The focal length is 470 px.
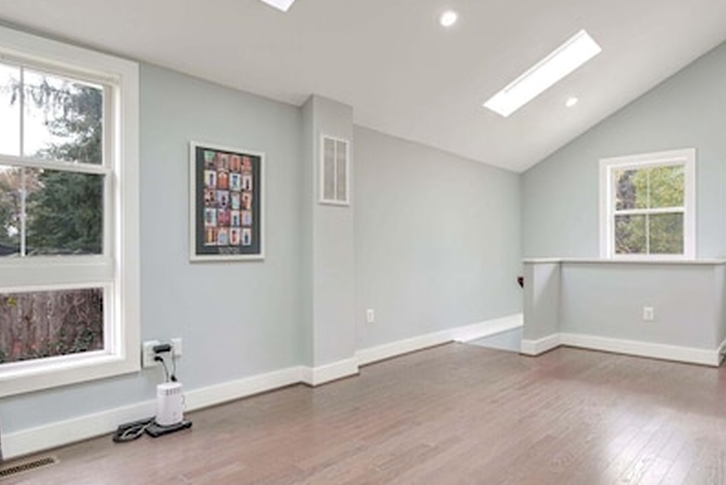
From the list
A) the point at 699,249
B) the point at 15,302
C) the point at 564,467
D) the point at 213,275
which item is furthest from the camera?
the point at 699,249

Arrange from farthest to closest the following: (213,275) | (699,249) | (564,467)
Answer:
(699,249) → (213,275) → (564,467)

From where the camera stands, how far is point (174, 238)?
335cm

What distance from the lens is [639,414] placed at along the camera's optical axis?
2.84 metres

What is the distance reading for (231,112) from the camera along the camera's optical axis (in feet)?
11.9

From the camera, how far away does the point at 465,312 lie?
18.5 feet

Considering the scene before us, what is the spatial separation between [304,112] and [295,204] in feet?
2.46

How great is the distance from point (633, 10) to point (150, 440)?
4.82m

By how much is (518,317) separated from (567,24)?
4.00m

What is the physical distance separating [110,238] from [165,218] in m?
0.33

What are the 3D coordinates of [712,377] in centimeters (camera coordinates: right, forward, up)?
(288, 352, -112)

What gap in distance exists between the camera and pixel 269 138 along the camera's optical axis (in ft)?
12.5

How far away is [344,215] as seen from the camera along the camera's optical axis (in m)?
4.06

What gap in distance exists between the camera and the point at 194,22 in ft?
9.86

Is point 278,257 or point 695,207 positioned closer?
point 278,257

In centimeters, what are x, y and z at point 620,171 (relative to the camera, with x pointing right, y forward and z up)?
(323, 550, 89)

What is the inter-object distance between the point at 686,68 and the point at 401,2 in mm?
3844

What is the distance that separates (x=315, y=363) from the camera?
384cm

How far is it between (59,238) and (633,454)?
3.42m

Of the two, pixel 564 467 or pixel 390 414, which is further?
pixel 390 414

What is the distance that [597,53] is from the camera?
170 inches

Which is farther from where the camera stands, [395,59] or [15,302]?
[395,59]

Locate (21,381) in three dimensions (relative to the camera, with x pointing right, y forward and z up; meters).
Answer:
(-1.77, 2.77, -0.74)
